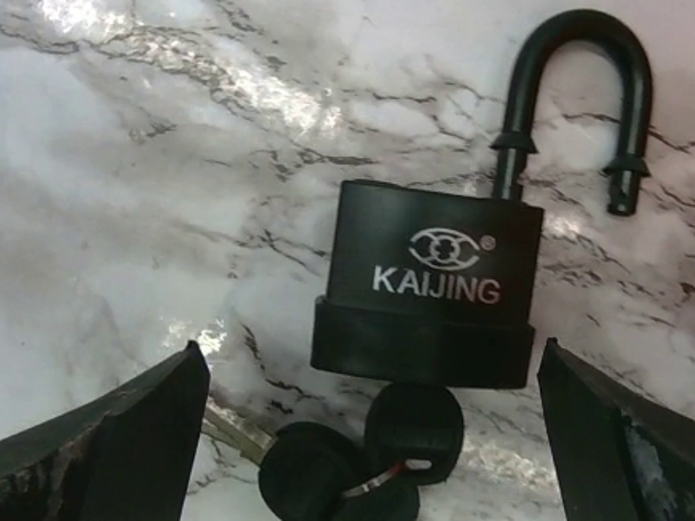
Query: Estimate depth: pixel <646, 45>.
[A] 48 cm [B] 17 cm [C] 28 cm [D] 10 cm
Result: B
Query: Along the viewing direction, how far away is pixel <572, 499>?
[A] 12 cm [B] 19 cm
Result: A
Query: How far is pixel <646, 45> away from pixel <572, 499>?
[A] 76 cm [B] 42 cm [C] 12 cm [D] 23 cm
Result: C
